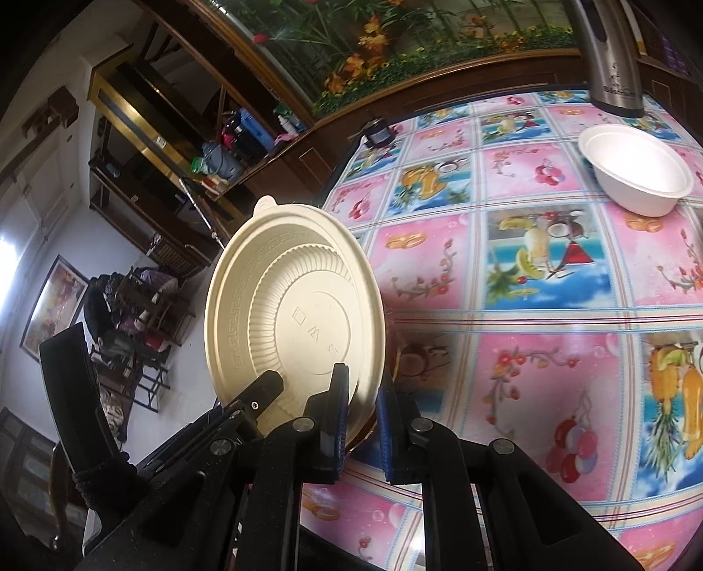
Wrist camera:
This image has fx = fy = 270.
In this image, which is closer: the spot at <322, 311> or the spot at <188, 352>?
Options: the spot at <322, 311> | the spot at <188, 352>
the spot at <322, 311>

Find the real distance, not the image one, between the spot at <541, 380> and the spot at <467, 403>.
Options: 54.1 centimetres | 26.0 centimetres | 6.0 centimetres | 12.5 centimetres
6.0 centimetres

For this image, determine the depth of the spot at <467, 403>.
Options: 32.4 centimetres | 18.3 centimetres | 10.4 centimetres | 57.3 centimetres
18.3 centimetres

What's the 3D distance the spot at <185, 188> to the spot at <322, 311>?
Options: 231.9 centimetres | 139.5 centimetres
231.9 centimetres

